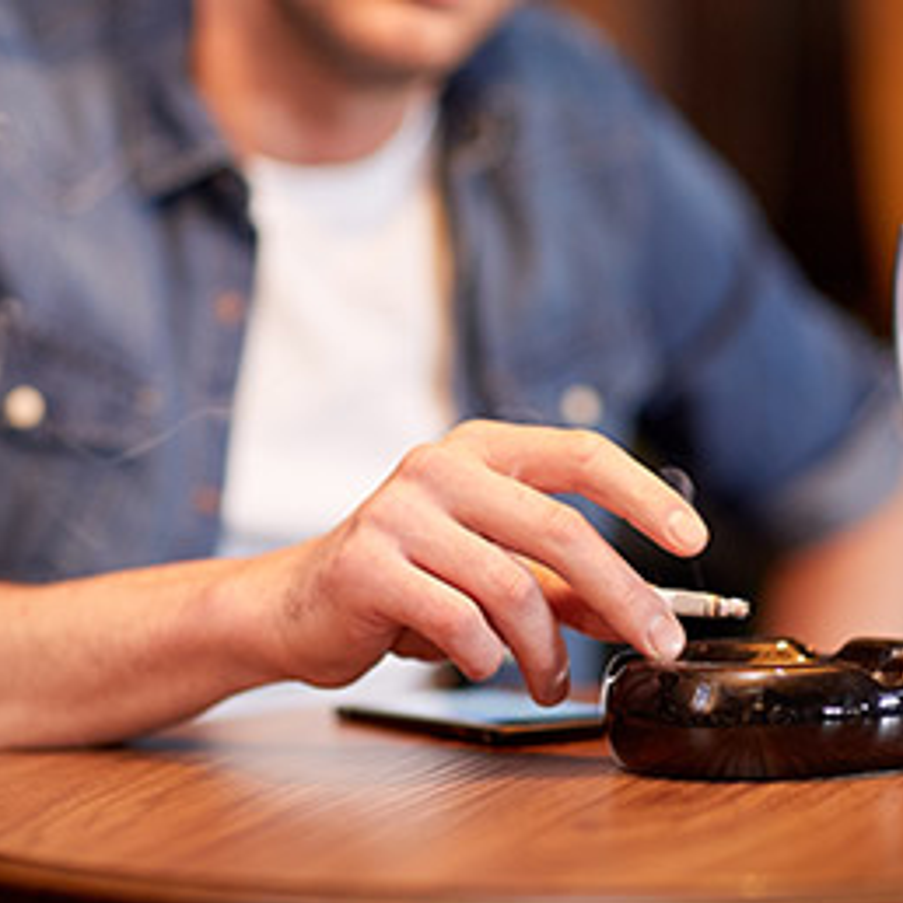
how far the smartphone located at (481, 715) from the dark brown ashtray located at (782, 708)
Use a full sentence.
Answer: From the smartphone located at (481, 715) to the dark brown ashtray located at (782, 708) it is 0.6 feet.
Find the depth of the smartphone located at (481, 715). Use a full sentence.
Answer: Looking through the camera, the smartphone located at (481, 715) is about 3.5 feet away.
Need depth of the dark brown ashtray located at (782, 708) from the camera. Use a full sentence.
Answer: The dark brown ashtray located at (782, 708) sits 3.0 feet from the camera.
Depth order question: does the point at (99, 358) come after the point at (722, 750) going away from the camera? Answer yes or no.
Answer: yes
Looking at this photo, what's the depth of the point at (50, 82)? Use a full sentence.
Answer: The camera sees the point at (50, 82) at a depth of 4.8 feet.
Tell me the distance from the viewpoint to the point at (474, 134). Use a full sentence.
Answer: Measured from the camera, the point at (474, 134) is 5.2 feet away.
